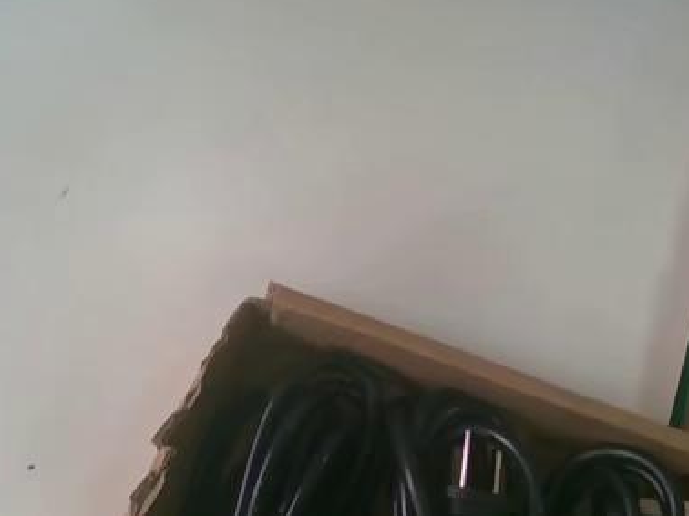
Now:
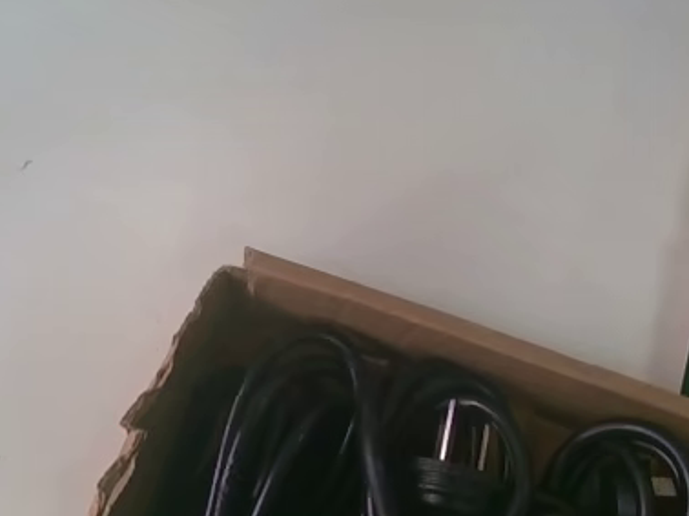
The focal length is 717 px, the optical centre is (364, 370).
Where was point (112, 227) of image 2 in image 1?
[143, 254]
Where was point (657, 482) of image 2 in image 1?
[644, 503]
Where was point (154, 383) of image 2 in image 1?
[182, 405]
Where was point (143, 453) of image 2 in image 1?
[171, 468]
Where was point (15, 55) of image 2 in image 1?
[56, 92]
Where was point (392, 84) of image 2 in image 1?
[406, 123]
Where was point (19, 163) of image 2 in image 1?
[58, 193]
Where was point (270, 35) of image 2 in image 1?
[293, 75]
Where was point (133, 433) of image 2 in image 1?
[163, 449]
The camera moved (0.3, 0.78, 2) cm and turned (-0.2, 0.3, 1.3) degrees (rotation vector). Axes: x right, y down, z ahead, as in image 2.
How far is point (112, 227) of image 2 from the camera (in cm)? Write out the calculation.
Match in image 1: (143, 254)
Lens distortion: small
Without the rotation = (143, 254) rotated by (0.2, -0.3, -1.3) degrees = (136, 256)
Parallax in y = 256 − 227 = 29 px
Pixels from centre = 256 − 370 = -114 px
Depth = (focal length × move down − pixels from centre × move ahead) ÷ parallax = (717 × 0.78 − (-114) × 2) ÷ 29 = (559.26 − (-228)) ÷ 29 = 787.26 ÷ 29 = 27.1 cm
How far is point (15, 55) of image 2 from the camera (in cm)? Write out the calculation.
Match in image 1: (56, 92)
Lens distortion: small
Without the rotation = (56, 92) rotated by (0.2, -0.3, -1.3) degrees = (45, 96)
Parallax in y = 96 − 55 = 41 px
Pixels from centre = 96 − 370 = -274 px
Depth = (focal length × move down − pixels from centre × move ahead) ÷ parallax = (717 × 0.78 − (-274) × 2) ÷ 41 = (559.26 − (-548)) ÷ 41 = 1107.26 ÷ 41 = 27.0 cm
